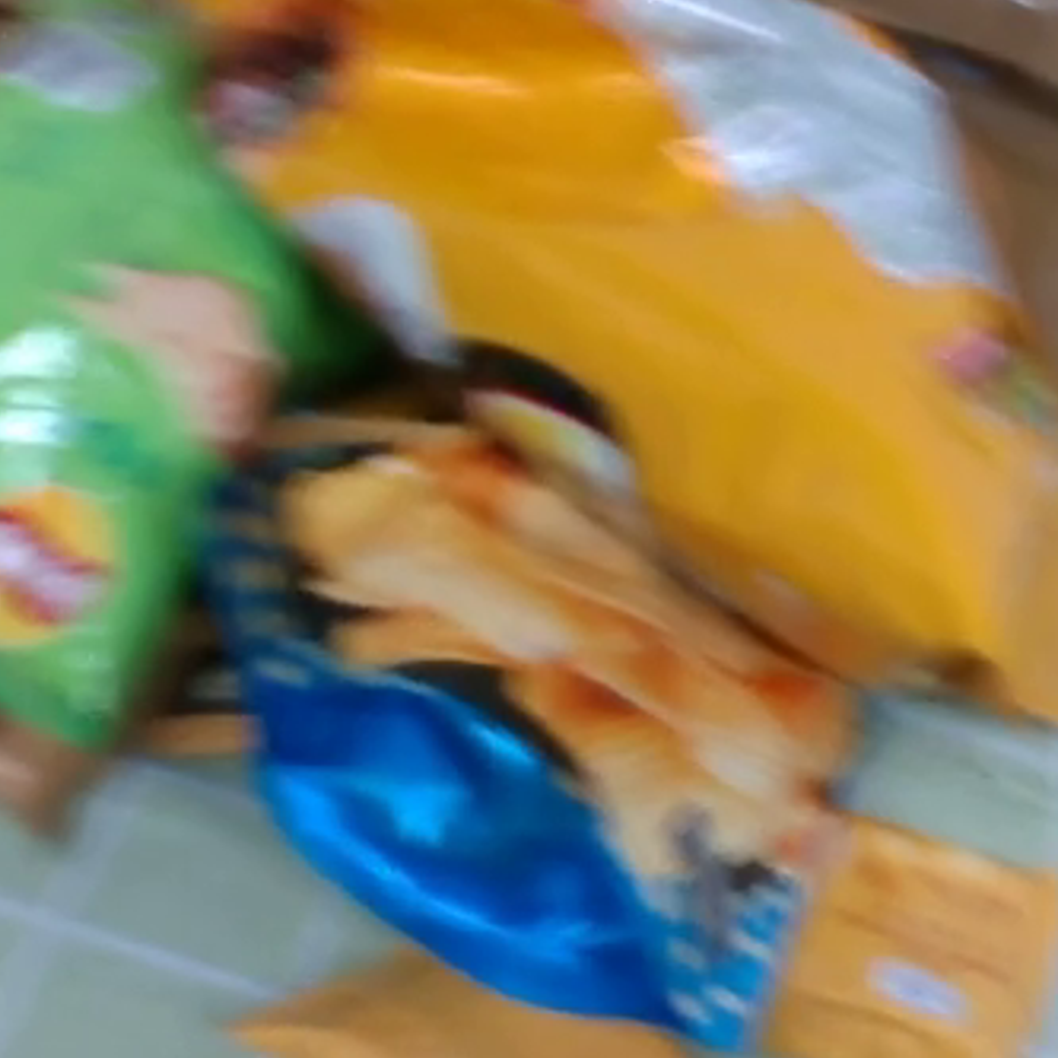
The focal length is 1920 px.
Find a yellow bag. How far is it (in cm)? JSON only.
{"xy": [633, 189], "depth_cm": 34.6}
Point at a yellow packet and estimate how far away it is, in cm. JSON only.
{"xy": [929, 951], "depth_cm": 35.6}
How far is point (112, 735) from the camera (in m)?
0.38
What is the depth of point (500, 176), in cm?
35.0
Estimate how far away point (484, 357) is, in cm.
34.3
